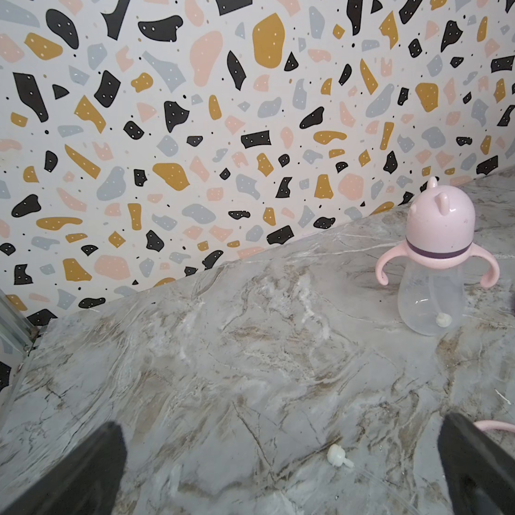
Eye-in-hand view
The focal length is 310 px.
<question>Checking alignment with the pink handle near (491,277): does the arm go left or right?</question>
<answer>Should be right.</answer>
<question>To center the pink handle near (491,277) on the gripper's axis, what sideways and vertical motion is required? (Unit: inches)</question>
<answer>The gripper should go 9.9 in right and 3.8 in down.</answer>
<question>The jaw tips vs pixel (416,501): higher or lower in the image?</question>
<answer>The jaw tips are higher in the image.</answer>
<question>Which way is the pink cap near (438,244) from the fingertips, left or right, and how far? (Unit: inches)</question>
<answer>For the pink cap near (438,244): 6.7 in right.</answer>
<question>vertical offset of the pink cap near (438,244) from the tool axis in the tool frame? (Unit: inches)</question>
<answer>For the arm to point straight at the pink cap near (438,244), its up/down shift in gripper coordinates is 1.9 in down.</answer>
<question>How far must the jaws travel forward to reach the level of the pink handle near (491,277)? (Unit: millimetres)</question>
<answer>253 mm ahead.</answer>
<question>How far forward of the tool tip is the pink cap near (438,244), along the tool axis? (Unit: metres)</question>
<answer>Approximately 0.234 m.</answer>
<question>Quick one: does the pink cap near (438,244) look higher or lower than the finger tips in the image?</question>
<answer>The pink cap near (438,244) is higher in the image.</answer>
